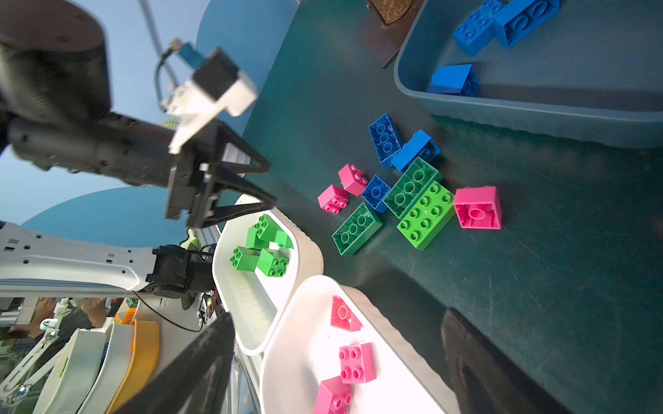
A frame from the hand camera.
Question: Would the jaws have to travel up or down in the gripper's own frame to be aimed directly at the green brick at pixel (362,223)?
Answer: To aim directly at the green brick at pixel (362,223), the end effector must shift, in its own frame, down.

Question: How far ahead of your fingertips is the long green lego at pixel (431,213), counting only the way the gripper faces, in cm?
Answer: The long green lego at pixel (431,213) lies ahead of the gripper tips, along the gripper axis, by 13.9 centimetres.

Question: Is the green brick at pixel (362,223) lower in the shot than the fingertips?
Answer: No.

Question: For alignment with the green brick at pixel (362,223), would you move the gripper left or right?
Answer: Aligning the TCP with the green brick at pixel (362,223) requires a shift to the right.

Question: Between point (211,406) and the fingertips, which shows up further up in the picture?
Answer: The fingertips are further up in the picture.

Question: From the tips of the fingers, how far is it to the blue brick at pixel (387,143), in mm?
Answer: Straight-line range from the fingertips to the blue brick at pixel (387,143): 243 millimetres.

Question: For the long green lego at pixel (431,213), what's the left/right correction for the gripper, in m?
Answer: Centering the tool tip on the long green lego at pixel (431,213) calls for a sideways translation of 0.103 metres right.

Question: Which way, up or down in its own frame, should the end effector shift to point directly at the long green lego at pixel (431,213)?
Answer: For pointing at the long green lego at pixel (431,213), the required vertical shift in the gripper frame is down.

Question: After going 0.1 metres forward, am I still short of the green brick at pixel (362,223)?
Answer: Yes.

